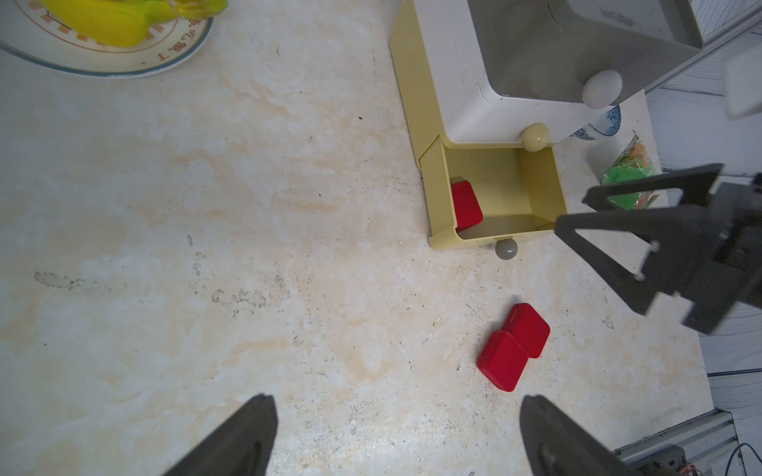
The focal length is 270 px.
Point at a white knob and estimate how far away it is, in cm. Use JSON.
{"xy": [601, 90], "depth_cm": 23.2}
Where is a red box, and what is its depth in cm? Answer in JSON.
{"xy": [525, 324], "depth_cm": 35.7}
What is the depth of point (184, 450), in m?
0.225
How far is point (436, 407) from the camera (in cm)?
31.5
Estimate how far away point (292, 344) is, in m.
0.270
